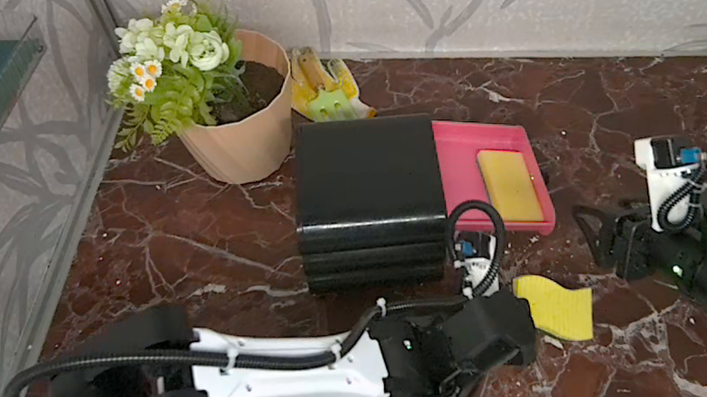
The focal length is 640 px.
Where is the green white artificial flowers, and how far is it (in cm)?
(170, 67), 81.3 cm
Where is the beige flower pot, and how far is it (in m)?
(243, 147), 0.943 m
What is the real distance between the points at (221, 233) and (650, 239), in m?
0.64
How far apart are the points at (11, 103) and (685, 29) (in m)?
1.12
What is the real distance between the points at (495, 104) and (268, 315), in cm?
53.3
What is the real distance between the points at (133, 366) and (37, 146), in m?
0.64
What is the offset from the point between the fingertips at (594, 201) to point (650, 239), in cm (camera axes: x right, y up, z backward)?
2.7, -2.4, 9.5
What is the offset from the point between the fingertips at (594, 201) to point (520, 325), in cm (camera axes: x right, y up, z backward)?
-10.7, -9.7, 13.0
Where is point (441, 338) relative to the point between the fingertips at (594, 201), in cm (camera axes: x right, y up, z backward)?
-18.0, -11.4, 11.5
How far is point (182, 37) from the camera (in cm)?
80.3
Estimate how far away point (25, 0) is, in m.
0.97
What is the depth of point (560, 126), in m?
1.12
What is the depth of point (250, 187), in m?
1.05
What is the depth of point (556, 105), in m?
1.17
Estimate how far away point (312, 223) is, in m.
0.79
